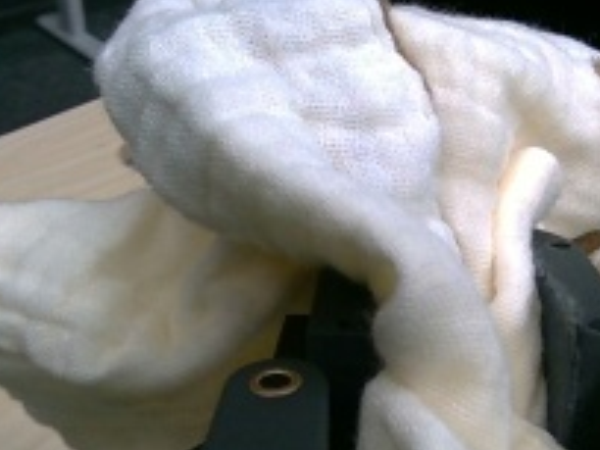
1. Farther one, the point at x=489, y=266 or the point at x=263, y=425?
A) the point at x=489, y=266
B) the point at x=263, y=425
A
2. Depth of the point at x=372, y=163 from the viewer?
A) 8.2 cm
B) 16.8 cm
A
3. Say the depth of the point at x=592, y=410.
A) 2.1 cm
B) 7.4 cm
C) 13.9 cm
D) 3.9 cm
B
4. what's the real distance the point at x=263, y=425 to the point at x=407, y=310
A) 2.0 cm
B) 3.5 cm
A
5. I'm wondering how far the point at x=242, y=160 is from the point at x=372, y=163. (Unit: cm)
1.6 cm.
